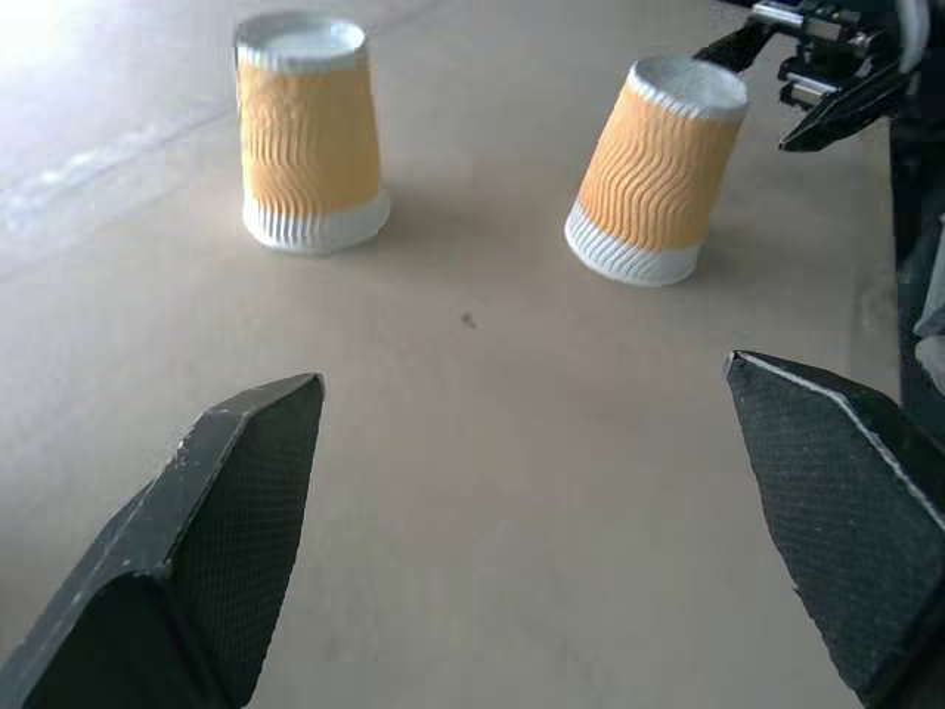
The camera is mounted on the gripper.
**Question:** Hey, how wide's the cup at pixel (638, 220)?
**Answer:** ~2.2 inches

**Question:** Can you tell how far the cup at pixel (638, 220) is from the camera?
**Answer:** ~10.4 inches

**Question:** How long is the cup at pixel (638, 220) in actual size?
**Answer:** ~3.9 inches

